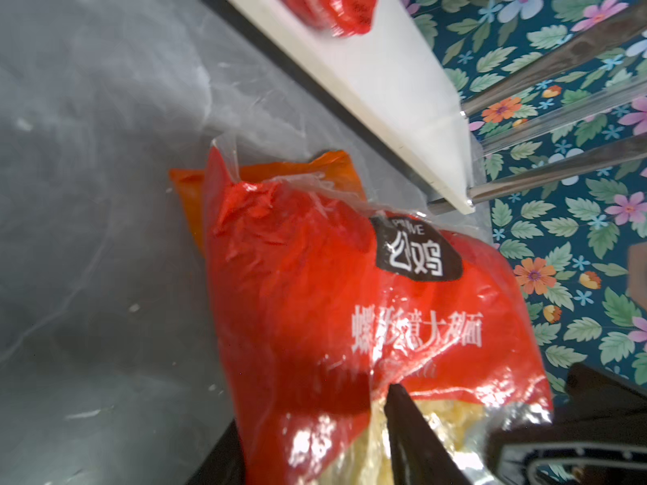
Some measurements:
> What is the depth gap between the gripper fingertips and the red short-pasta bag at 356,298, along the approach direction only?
0.5 in
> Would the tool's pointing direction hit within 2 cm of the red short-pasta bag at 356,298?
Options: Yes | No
No
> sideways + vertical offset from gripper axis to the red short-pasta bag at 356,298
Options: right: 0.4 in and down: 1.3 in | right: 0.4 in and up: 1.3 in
right: 0.4 in and up: 1.3 in
